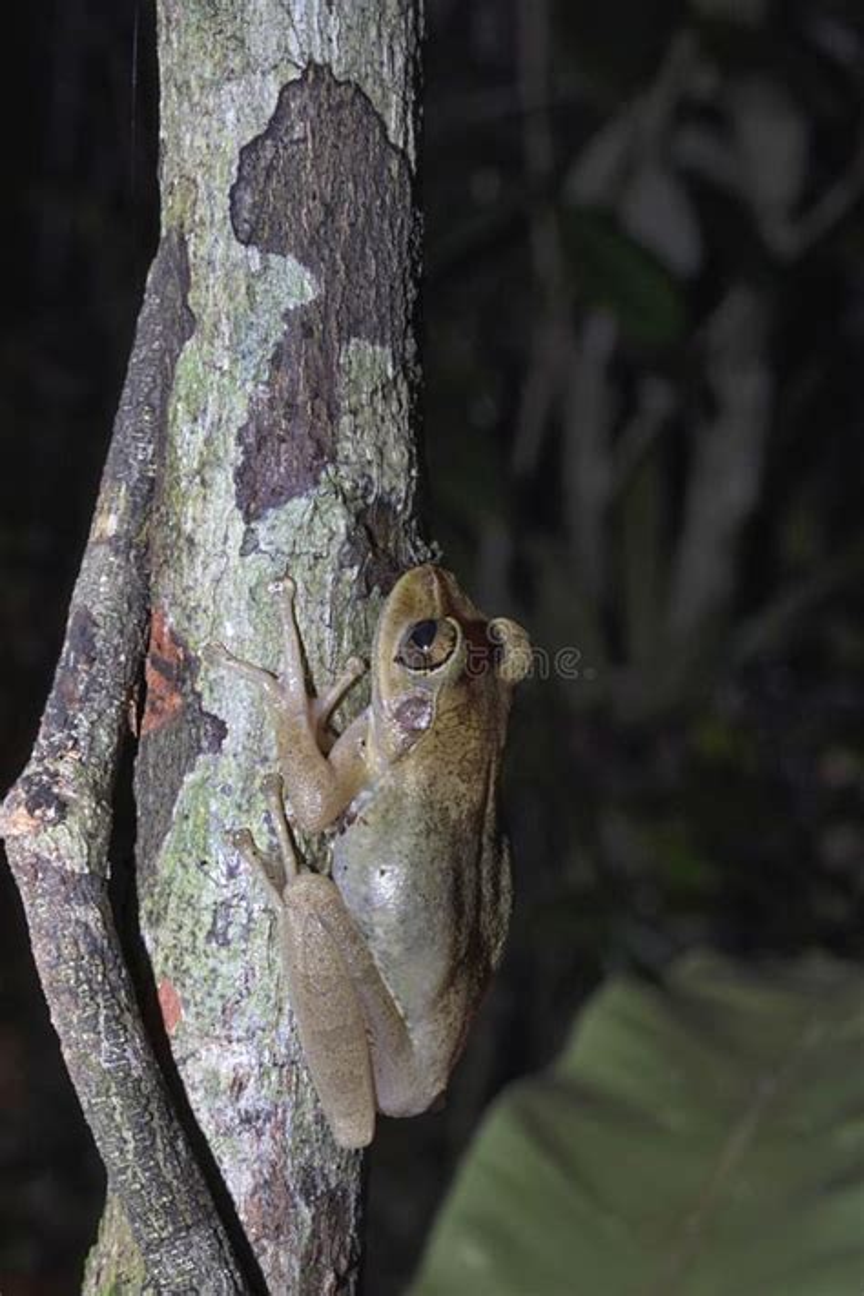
Input: Please estimate the real-world length of the tree frog, taking its longest visible dimension. A rough figure will do. Write numbers in words.
Output: seventy millimetres
Input: How wide do my fingers need to spread to hold the tree frog? A rough figure will do. Write numbers in words.
Output: thirty-three millimetres
Input: So how far away from us is the tree frog in this picture? A rough figure will do. Write numbers in words.
Output: two hundred eighty-six millimetres
